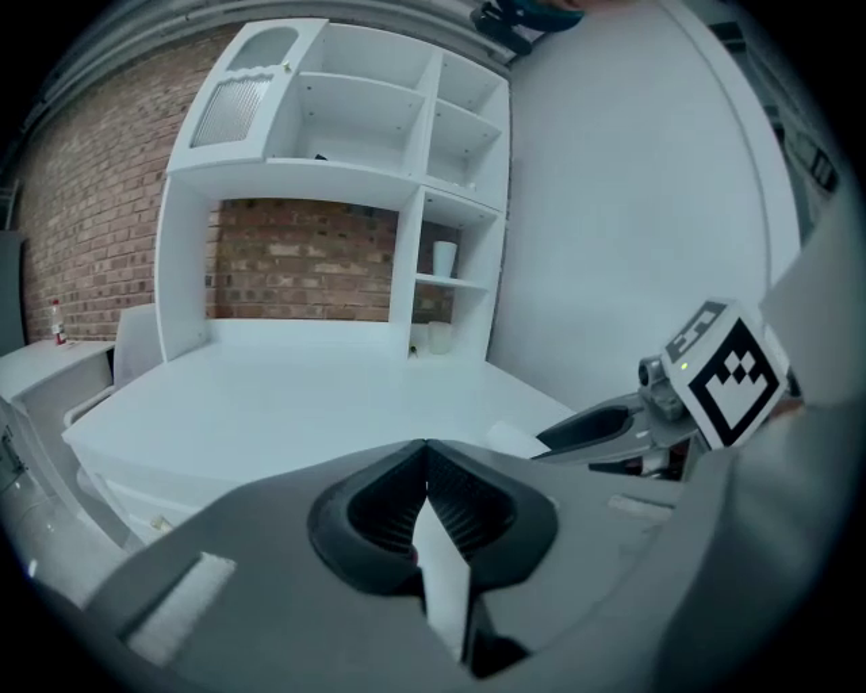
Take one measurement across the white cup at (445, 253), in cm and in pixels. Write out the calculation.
True size ≈ 11.6 cm
Edges: (445, 241), (445, 276)
Size in the image = 276 - 241 = 35 px
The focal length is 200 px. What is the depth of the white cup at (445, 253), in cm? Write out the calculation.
Distance from the camera = focal length · true size / size in the image = 200 · 11.6 / 35 = 66.3 cm
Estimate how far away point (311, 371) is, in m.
0.458
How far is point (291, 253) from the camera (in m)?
0.643
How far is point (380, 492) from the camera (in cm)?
6.8
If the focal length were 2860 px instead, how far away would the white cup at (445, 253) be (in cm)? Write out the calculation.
Distance from the camera = focal length · true size / size in the image = 2860 · 11.6 / 35 = 947.9 cm
